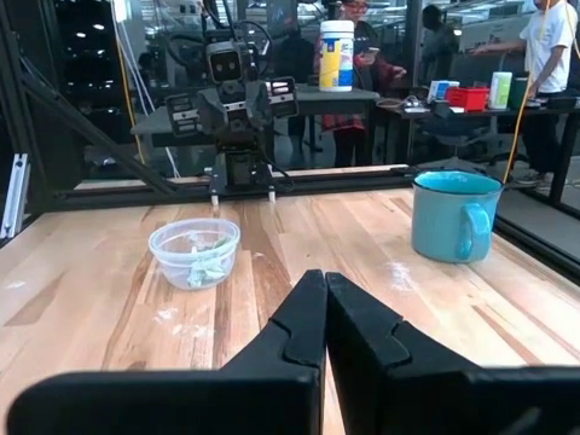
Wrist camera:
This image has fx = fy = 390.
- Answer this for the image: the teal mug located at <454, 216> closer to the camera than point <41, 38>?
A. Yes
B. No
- A. Yes
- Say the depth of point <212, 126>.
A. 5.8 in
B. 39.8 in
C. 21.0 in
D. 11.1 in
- C. 21.0 in
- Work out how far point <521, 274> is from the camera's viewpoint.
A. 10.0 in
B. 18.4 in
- B. 18.4 in
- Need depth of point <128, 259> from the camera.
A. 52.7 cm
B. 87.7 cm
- A. 52.7 cm
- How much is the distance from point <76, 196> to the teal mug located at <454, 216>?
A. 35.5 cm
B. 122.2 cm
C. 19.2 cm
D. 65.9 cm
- D. 65.9 cm
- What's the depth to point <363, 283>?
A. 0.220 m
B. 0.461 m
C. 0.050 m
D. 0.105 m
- B. 0.461 m
